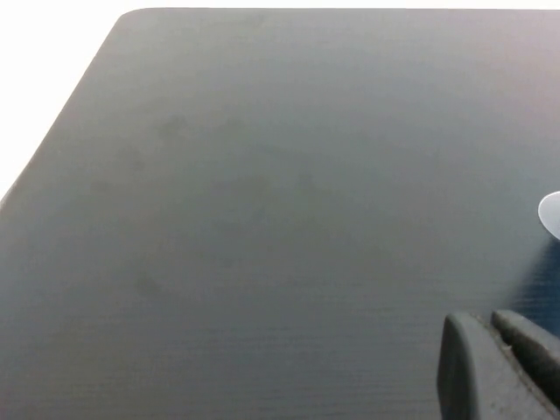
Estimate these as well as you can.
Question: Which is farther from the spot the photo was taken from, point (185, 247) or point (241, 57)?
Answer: Point (241, 57).

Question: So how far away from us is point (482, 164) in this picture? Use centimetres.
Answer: 34.8 centimeters.

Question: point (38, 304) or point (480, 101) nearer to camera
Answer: Point (38, 304).

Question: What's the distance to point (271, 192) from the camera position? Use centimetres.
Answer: 32.2 centimeters.

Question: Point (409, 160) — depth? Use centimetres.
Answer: 35.0 centimeters.

